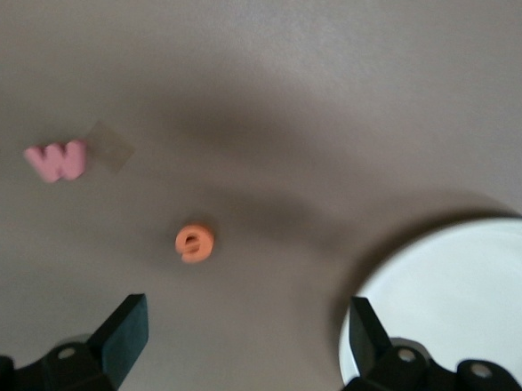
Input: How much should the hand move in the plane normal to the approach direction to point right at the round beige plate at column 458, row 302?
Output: 151 millimeters right, 45 millimeters down
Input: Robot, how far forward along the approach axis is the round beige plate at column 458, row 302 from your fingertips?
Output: around 89 millimeters
